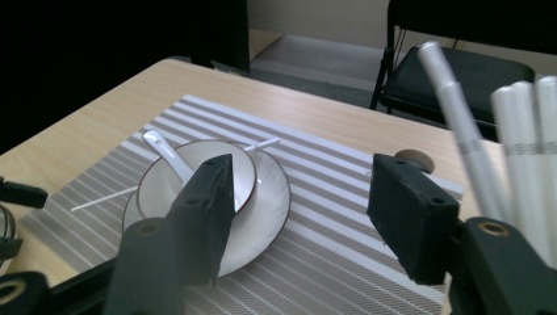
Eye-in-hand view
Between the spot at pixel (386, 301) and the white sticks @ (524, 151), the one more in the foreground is the white sticks @ (524, 151).
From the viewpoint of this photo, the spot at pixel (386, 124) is 42.3 cm away.
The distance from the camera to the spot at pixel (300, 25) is 160.6 cm.
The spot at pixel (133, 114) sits 48.9 cm from the camera.
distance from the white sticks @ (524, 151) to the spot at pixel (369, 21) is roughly 147.2 cm
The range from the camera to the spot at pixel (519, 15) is 59.8 cm.
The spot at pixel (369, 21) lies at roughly 140.2 cm from the camera.
